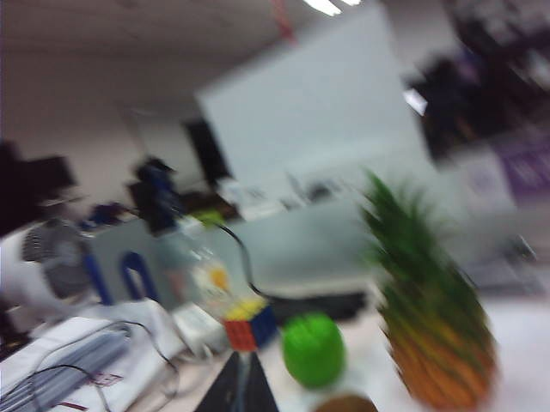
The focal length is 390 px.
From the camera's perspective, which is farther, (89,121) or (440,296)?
(89,121)

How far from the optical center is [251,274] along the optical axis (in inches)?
33.32

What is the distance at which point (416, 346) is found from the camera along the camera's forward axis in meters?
0.356

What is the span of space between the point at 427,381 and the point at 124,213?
3875 millimetres

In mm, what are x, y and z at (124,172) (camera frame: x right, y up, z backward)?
(-1627, 332, -4094)

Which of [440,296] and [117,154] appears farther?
[117,154]

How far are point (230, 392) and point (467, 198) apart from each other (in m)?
0.606

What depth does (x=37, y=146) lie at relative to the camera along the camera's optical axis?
11.811 ft

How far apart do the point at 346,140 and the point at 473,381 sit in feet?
1.811

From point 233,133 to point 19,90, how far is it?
3509 mm

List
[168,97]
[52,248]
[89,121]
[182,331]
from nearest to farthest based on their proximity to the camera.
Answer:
[182,331] → [52,248] → [89,121] → [168,97]

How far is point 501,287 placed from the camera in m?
0.522

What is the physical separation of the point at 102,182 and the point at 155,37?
5.236 ft

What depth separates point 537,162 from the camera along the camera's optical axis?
0.550m

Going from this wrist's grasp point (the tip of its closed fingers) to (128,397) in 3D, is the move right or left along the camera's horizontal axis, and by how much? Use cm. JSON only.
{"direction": "left", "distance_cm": 20.7}

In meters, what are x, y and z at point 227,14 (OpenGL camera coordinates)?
(-0.546, 1.977, -4.070)

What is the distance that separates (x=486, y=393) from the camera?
36.0 cm

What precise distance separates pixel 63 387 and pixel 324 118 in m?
0.672

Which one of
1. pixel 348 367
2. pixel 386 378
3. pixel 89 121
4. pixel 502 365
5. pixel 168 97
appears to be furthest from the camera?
pixel 168 97

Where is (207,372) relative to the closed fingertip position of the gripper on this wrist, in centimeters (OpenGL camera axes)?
(-10.1, -21.9, -50.1)

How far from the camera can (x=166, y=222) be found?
106.0 centimetres

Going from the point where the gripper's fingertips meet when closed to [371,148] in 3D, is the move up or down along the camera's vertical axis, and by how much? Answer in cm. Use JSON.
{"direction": "up", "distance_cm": 15.2}

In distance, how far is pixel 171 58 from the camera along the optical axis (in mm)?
4640

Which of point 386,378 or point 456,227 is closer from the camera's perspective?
point 386,378

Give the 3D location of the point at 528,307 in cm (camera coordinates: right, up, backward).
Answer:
(30.5, -12.6, -48.1)

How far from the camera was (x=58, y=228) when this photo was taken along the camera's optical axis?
3.164 ft

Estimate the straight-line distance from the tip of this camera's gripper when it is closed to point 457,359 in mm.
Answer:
316
